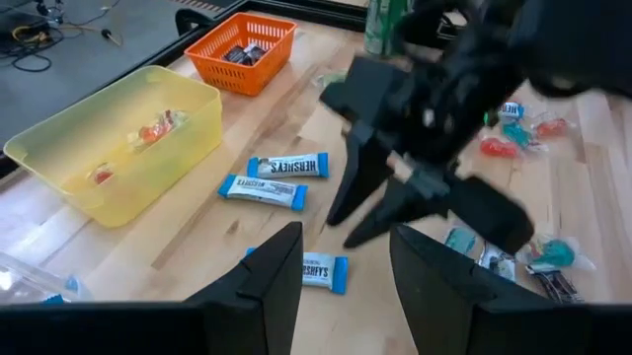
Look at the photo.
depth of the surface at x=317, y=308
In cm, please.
Roughly 27.3 cm.
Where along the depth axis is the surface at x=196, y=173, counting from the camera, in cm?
About 37.2 cm.
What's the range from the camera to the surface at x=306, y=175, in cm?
Maybe 36.6 cm.
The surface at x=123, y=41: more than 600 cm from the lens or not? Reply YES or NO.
NO
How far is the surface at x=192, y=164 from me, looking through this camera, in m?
It's about 0.371 m away.
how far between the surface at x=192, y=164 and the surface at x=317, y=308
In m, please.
Close to 0.218 m.
